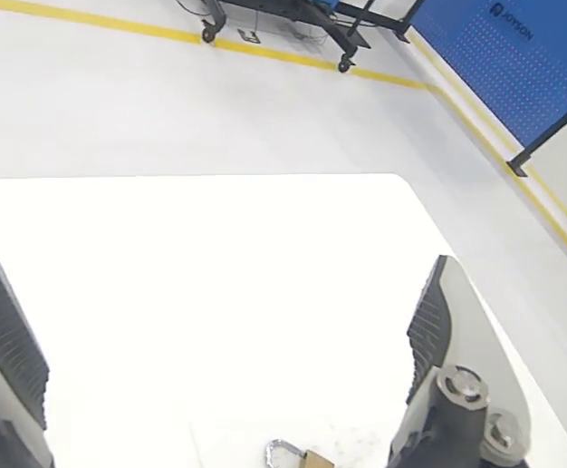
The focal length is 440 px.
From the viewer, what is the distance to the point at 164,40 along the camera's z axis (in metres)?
2.033

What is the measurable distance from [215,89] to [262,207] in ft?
5.049

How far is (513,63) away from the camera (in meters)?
3.197

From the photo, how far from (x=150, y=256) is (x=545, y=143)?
331.1 centimetres

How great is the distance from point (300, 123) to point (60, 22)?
1.186 m

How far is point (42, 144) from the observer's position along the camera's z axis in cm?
133.2

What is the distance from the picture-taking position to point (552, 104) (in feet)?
9.955

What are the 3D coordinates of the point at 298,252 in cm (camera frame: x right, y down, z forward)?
(2.0, 2.6, 61.0)

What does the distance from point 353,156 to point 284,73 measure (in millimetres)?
619

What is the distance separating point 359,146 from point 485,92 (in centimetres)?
158.8

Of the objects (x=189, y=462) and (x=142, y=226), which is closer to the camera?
(x=189, y=462)

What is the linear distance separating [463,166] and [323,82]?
41.03 inches

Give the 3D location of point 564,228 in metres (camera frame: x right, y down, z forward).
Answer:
(1.869, -0.038, 3.072)

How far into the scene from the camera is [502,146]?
3.354m

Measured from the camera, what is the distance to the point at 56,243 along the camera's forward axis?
427mm

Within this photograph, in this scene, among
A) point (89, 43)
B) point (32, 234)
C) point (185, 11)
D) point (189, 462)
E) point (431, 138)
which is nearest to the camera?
point (189, 462)

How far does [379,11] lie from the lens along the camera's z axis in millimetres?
3598

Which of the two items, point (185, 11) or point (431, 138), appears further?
point (431, 138)

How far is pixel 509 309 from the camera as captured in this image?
2.154 meters

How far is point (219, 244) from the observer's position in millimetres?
543

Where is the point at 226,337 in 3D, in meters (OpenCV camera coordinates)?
(-0.062, 0.115, 0.474)

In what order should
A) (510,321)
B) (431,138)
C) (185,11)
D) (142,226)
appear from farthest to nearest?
1. (431,138)
2. (185,11)
3. (510,321)
4. (142,226)

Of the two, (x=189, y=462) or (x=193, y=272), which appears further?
(x=193, y=272)
